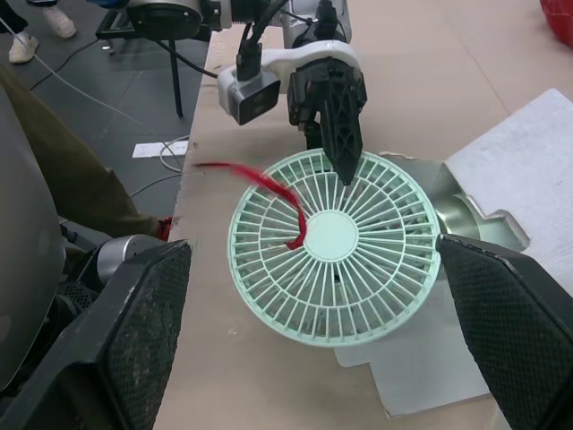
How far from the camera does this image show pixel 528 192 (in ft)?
0.77

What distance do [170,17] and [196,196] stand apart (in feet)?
0.53

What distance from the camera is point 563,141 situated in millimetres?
228

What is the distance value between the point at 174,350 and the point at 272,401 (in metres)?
0.18

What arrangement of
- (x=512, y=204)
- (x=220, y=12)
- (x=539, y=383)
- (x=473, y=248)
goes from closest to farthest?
(x=539, y=383) → (x=473, y=248) → (x=512, y=204) → (x=220, y=12)

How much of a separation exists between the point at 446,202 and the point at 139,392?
0.25 m

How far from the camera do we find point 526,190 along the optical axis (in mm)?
235

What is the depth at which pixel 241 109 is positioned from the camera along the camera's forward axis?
28.4 cm

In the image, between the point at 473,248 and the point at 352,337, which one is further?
the point at 352,337

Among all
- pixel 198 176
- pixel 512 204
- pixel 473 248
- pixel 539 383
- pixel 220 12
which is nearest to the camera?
pixel 539 383

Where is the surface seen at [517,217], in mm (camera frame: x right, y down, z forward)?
(152, 1, 228)

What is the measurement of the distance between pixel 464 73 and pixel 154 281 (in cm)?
51.0

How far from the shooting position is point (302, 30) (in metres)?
0.30

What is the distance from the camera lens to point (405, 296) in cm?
20.0

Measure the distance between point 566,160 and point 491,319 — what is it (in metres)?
0.21

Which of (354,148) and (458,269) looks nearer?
(458,269)

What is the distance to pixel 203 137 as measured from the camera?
1.339 ft

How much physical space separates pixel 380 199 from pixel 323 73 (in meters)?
0.11

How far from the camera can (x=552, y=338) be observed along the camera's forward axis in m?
0.06

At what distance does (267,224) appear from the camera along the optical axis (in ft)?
0.75

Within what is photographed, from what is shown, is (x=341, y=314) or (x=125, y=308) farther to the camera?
(x=341, y=314)

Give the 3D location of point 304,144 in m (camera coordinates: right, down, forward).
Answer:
(0.021, -0.079, 0.388)

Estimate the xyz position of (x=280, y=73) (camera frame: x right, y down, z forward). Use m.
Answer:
(-0.005, -0.118, 0.291)
